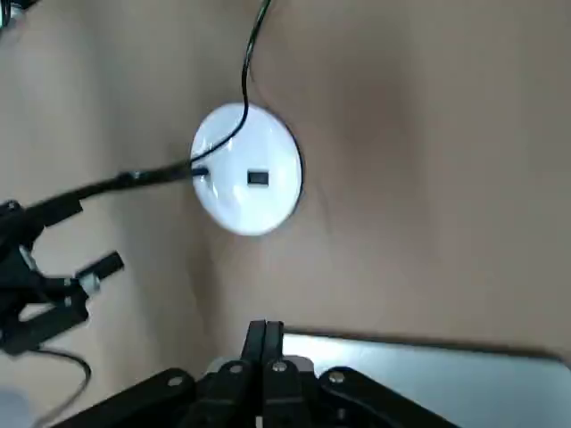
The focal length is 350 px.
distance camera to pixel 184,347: 0.51 m
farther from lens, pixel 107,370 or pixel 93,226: pixel 107,370
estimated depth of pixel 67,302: 0.29 m
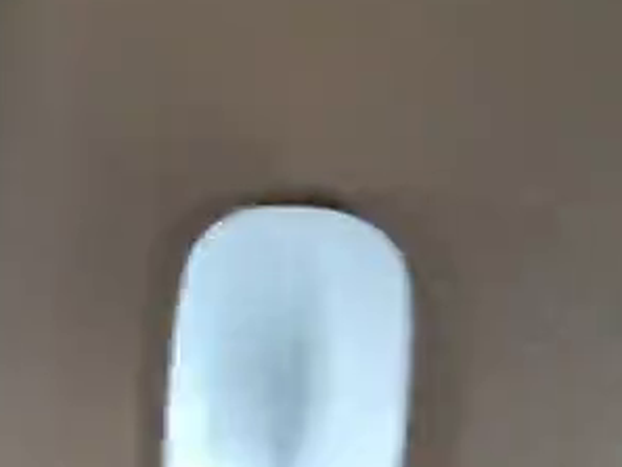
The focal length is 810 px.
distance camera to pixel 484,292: 0.22 m
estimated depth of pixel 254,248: 0.21 m
